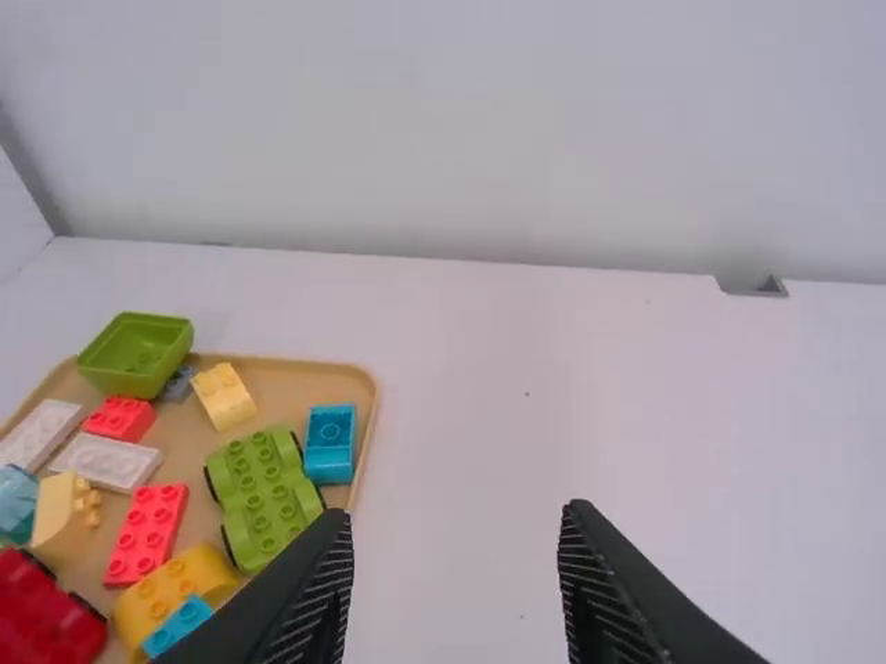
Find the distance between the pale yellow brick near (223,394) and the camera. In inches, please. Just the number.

15.8

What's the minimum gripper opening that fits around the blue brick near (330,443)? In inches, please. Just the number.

1.3

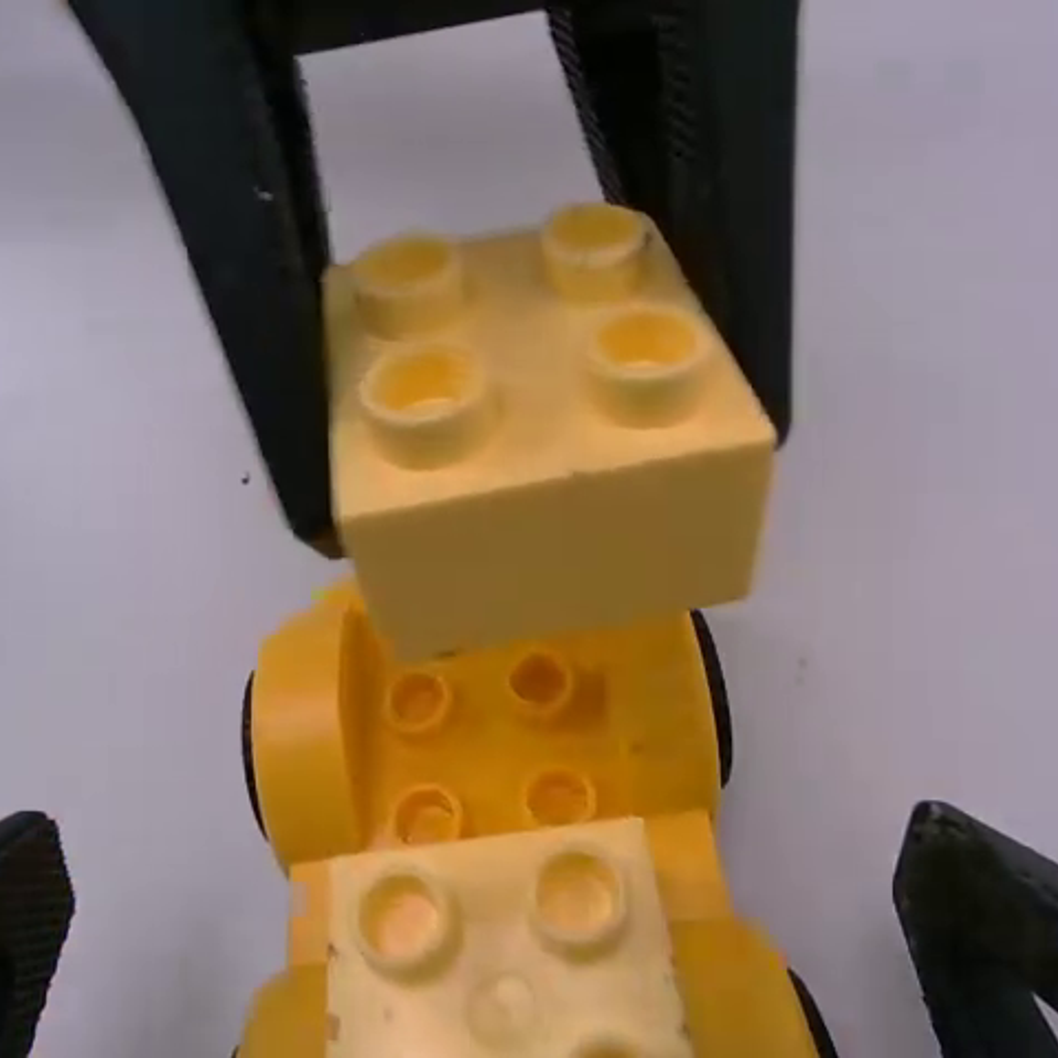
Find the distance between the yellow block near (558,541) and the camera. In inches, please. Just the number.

2.6

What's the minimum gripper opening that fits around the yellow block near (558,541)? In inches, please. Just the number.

1.3

